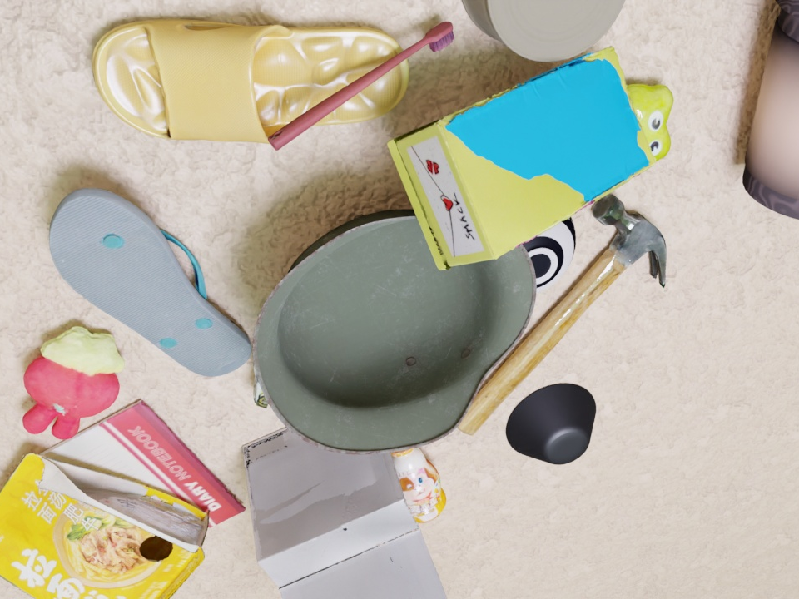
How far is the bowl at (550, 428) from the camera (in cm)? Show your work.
Edges: (506, 422), (594, 422)
Physical span across the view ≈ 11.1 cm
Span in the image = 594 − 506 = 88 px
Focal length ≈ 760 px
Depth = focal length × physical span ÷ span in the image = 760 × 11.1 ÷ 88 = 95.9 cm
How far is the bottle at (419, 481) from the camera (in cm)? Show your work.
Edges: (407, 449), (431, 520)
Physical span across the view ≈ 9.4 cm
Span in the image = √((431 − 407)² + (520 − 449)²) = 75 px
Depth = focal length × physical span ÷ span in the image = 760 × 9.4 ÷ 75 = 95.3 cm
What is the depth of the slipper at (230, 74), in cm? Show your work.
Edges: (93, 74), (408, 86)
Physical span across the view ≈ 26.3 cm
Span in the image = √((408 − 93)² + (86 − 74)²) = 315 px
Depth = focal length × physical span ÷ span in the image = 760 × 26.3 ÷ 315 = 63.5 cm
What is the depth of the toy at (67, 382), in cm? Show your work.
Edges: (71, 326), (71, 437)
Physical span across the view ≈ 11.2 cm
Span in the image = 437 − 326 = 111 px
Depth = focal length × physical span ÷ span in the image = 760 × 11.2 ÷ 111 = 76.7 cm
